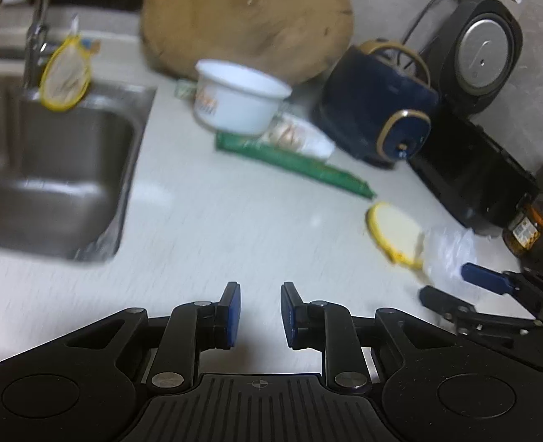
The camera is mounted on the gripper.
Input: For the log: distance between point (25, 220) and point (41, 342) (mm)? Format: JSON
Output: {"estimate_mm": 409}
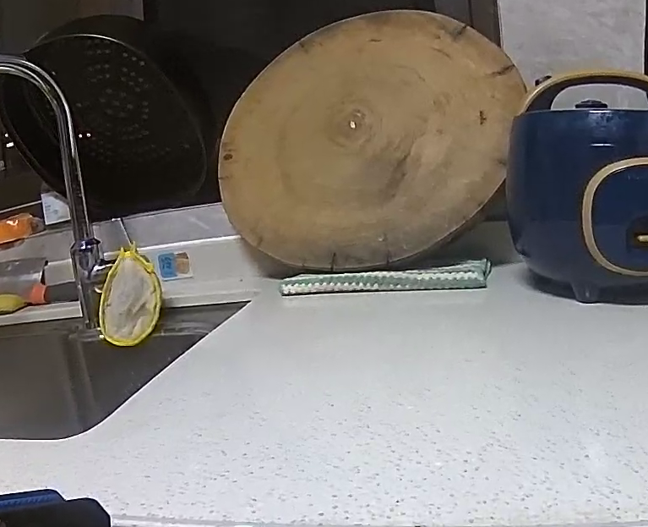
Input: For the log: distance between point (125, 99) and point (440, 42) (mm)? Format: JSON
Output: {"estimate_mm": 414}
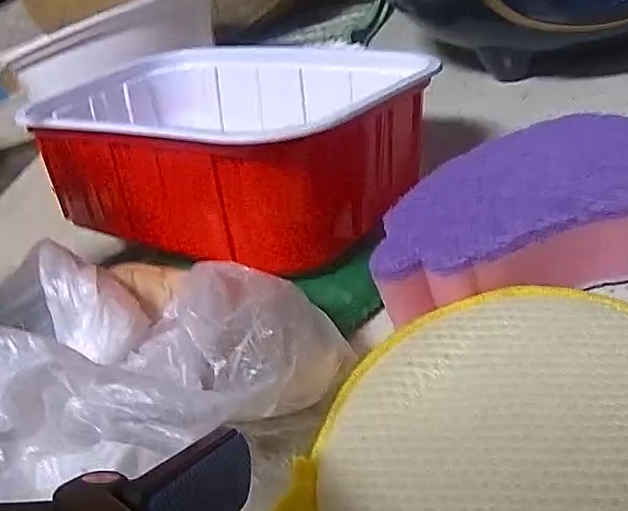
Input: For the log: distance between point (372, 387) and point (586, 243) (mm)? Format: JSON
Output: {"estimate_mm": 77}
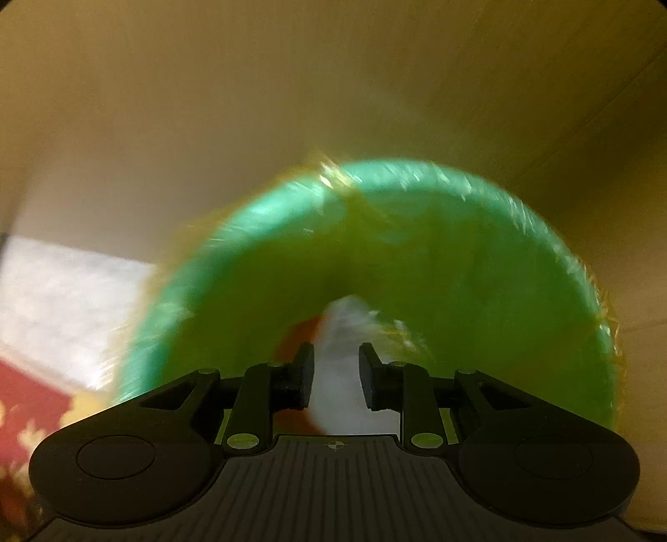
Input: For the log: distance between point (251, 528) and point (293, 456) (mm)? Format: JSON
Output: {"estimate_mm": 21}
